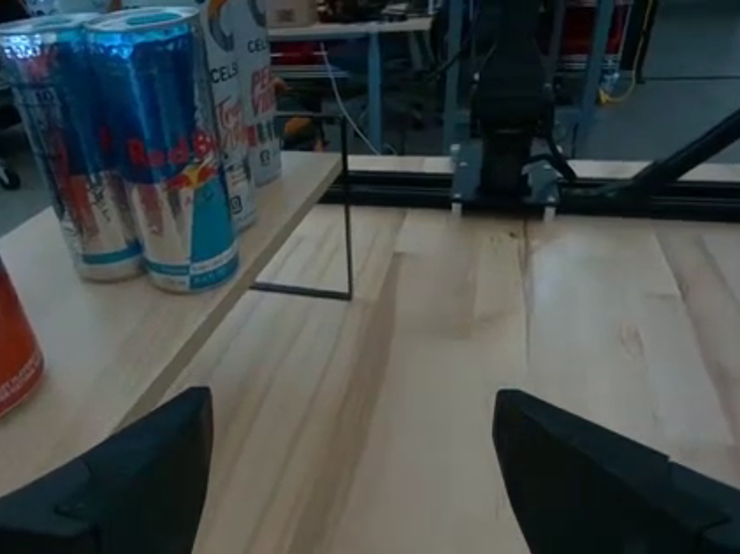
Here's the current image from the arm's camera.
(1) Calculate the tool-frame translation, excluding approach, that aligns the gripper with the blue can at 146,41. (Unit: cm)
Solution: 8.2 left; 8.5 up
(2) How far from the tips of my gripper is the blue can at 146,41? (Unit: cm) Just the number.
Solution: 20.3
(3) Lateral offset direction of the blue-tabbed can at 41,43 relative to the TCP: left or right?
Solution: left
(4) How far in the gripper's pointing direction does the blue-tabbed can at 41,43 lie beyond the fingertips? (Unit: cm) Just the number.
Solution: 19.0
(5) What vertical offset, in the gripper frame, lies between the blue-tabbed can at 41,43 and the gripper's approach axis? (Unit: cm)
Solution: 8.8 up
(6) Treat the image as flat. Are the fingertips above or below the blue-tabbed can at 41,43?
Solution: below
